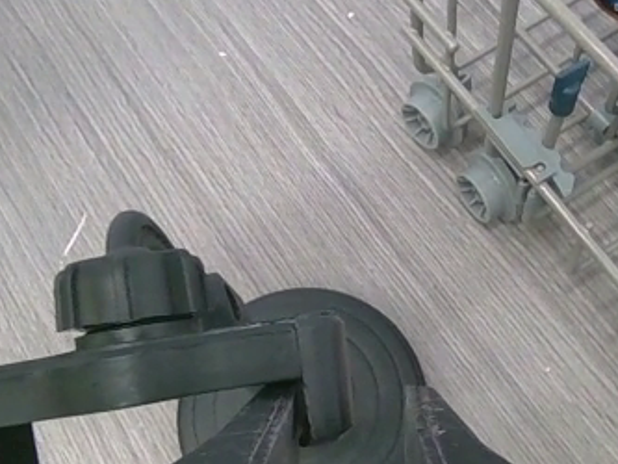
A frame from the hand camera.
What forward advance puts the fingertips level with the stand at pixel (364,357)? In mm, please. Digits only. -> 105
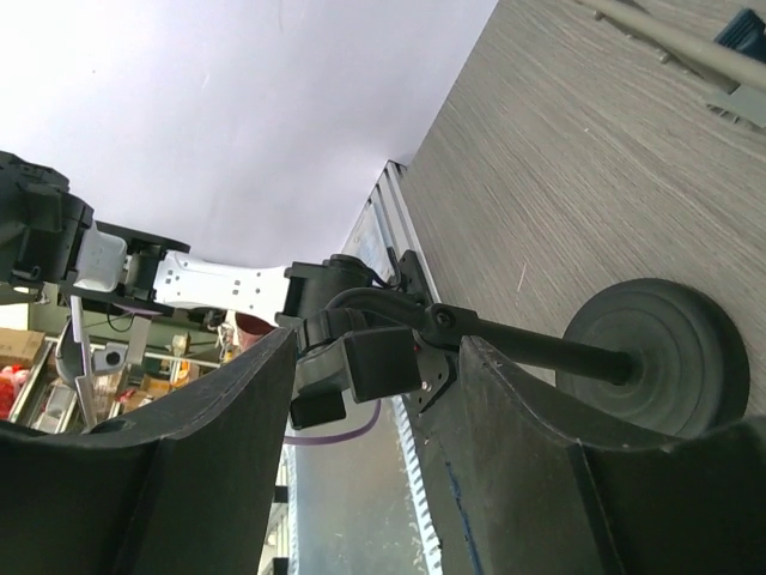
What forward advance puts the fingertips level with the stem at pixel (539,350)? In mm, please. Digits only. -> 45
